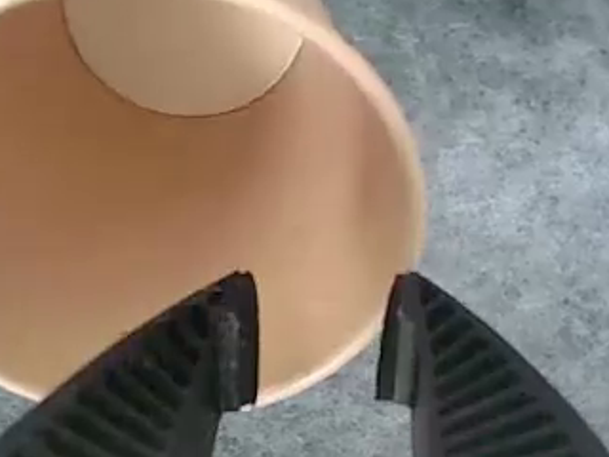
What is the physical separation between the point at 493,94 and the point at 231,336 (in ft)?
0.357

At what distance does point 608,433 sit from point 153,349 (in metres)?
0.189

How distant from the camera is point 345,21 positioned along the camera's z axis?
7.58 inches

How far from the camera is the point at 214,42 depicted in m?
0.197

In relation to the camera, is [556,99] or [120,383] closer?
[120,383]

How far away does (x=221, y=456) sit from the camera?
0.881 feet

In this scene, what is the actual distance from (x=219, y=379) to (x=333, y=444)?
153mm

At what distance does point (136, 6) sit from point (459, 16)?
73 mm

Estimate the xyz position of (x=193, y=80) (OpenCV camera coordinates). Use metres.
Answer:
(-0.026, -0.035, 0.202)

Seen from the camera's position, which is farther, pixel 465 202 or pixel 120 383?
pixel 465 202

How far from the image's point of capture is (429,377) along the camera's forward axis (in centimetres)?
11.0

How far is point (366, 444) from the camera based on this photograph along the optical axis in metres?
0.265

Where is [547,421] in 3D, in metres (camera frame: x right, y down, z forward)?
(0.028, 0.022, 0.101)

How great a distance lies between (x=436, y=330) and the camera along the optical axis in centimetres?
11.9

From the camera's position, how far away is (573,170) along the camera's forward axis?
8.37 inches

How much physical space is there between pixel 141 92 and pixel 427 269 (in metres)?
0.087

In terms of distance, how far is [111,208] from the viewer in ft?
0.605

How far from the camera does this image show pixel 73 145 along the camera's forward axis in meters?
0.185

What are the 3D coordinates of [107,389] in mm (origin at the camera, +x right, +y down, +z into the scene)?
(-23, 19, 104)

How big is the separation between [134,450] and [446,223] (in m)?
0.139
